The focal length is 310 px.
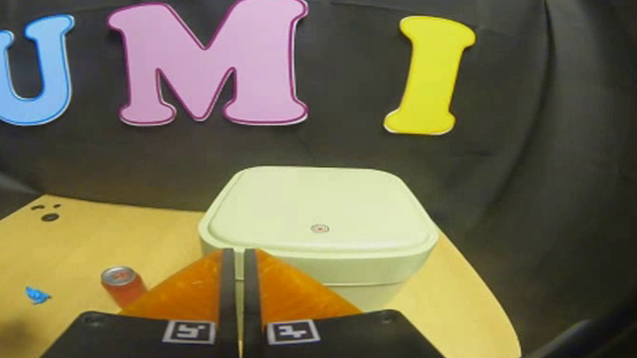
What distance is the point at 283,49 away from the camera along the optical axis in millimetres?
480

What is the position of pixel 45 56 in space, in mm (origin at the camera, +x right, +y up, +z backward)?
(-541, 276, -364)

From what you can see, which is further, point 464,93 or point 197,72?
point 464,93

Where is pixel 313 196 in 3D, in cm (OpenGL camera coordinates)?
(-0.5, -2.2, -33.6)

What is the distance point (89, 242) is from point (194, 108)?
46.8 centimetres

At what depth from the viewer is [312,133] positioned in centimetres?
59.8

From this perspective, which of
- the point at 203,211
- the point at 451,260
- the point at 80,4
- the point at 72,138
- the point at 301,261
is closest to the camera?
the point at 301,261

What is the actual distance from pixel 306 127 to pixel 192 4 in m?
0.35

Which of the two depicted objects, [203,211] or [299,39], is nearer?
[299,39]

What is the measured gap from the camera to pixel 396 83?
0.55 m

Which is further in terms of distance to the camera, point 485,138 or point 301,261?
point 485,138

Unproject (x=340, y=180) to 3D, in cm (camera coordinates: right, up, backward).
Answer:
(2.9, -0.3, -38.5)

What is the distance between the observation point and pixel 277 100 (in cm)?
54.0

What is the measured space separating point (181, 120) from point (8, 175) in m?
0.62

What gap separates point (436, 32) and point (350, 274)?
1.713 ft

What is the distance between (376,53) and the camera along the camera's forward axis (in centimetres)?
51.2

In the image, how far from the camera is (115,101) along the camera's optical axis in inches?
18.79

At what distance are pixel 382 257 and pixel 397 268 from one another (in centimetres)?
2.5

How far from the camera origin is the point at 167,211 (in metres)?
0.77

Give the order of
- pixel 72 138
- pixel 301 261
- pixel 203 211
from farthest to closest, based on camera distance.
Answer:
pixel 203 211
pixel 72 138
pixel 301 261

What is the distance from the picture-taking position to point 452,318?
0.46 meters

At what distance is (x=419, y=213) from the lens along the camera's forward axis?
30.8cm

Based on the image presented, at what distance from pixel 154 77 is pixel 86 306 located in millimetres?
519
